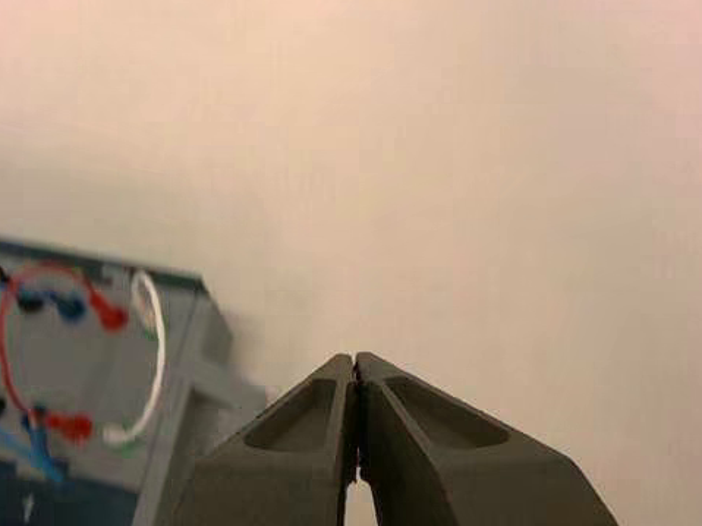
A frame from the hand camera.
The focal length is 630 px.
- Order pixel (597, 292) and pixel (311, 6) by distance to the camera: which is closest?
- pixel (597, 292)
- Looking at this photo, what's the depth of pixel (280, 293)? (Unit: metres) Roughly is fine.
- 0.42 m
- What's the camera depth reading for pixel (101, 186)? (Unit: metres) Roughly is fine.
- 0.44 m
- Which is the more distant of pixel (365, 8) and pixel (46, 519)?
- pixel (365, 8)
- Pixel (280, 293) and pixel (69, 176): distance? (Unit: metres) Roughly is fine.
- 0.18 m
